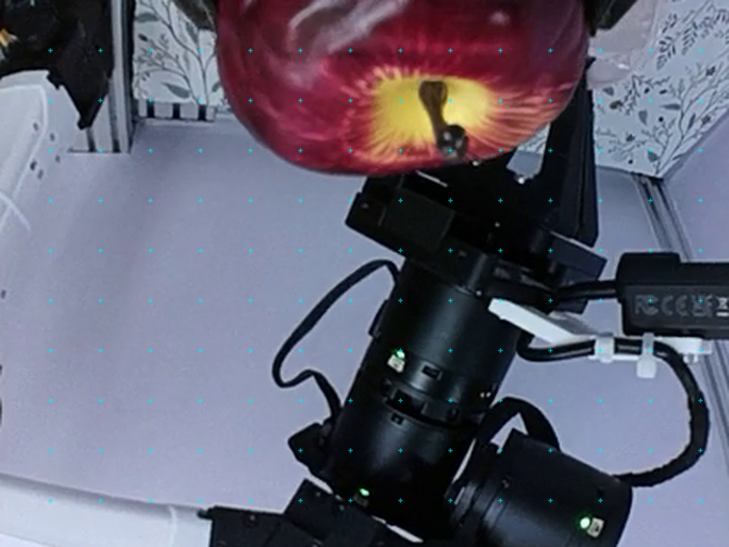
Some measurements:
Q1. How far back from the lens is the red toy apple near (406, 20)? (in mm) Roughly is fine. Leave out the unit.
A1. 72

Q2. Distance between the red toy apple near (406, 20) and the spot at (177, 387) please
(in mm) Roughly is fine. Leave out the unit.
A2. 525

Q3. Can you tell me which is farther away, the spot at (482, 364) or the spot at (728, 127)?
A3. spot at (728, 127)

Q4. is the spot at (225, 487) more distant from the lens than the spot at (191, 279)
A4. no

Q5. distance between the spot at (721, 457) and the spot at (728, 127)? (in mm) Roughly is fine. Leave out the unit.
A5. 440

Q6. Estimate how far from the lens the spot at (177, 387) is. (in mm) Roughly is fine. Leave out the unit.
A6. 544

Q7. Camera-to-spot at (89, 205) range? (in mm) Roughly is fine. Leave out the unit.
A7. 617

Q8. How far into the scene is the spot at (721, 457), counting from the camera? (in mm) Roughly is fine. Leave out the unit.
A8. 644

